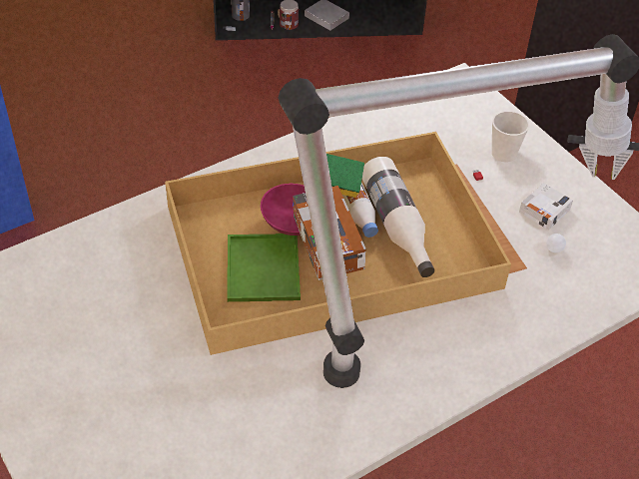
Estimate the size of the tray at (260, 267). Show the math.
Physical span ≈ 14.0 cm
Edges: (228, 268), (298, 266)
Span in pixels = √((298 - 228)² + (268 - 266)²) = 70 px
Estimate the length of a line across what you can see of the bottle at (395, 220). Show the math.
Physical span ≈ 7.3 cm
Edges: (384, 226), (416, 209)
Span in pixels = √((416 - 384)² + (226 - 209)²) = 36 px
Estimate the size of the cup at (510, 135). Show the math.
Physical span ≈ 11.1 cm
Edges: (509, 161), (511, 111)
Span in pixels = √((511 - 509)² + (161 - 111)²) = 50 px
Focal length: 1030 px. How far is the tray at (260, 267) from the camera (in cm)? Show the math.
Distance = focal length × physical span / span in pixels = 1030 × 14.0 / 70 = 206.0 cm
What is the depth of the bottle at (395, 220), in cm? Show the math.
Distance = focal length × physical span / span in pixels = 1030 × 7.3 / 36 = 208.9 cm
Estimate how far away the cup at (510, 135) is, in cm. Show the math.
Distance = focal length × physical span / span in pixels = 1030 × 11.1 / 50 = 228.7 cm
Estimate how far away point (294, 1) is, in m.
3.979
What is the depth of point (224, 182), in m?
2.164
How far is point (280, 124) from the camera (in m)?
3.651
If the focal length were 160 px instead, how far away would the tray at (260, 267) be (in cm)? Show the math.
Distance = focal length × physical span / span in pixels = 160 × 14.0 / 70 = 32.0 cm
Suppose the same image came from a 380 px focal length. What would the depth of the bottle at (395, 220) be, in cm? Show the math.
Distance = focal length × physical span / span in pixels = 380 × 7.3 / 36 = 77.1 cm
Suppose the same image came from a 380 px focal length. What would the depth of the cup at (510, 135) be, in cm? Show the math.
Distance = focal length × physical span / span in pixels = 380 × 11.1 / 50 = 84.4 cm
